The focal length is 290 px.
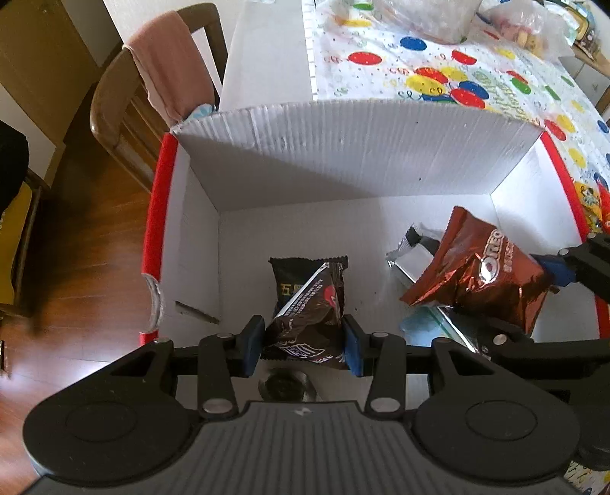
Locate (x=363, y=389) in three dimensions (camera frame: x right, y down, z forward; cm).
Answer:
(4.7, 10.4, 19.7)

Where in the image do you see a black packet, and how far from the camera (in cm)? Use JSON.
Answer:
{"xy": [286, 281], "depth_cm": 19.6}

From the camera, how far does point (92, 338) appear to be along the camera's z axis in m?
0.946

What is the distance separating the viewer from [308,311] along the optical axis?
13.3 cm

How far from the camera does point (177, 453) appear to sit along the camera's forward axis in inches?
1.68

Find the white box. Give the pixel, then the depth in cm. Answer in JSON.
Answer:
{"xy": [343, 152], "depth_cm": 19.1}

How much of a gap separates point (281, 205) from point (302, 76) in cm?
19.8

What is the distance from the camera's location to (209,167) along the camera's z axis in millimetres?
189

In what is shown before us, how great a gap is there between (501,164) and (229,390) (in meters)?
0.259

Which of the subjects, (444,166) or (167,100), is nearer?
(444,166)

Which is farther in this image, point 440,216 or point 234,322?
point 440,216

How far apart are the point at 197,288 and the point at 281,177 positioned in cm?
10.3

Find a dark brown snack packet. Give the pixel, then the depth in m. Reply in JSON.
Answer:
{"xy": [305, 324], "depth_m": 0.129}

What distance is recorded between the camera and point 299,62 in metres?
0.327

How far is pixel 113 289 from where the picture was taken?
1014 mm

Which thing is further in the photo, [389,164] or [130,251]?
[130,251]

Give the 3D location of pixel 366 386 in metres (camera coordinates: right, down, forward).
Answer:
(0.049, 0.102, 0.198)

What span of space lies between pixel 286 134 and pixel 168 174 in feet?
0.254

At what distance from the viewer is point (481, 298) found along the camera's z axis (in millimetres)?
131

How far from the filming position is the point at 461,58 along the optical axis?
1.077 feet
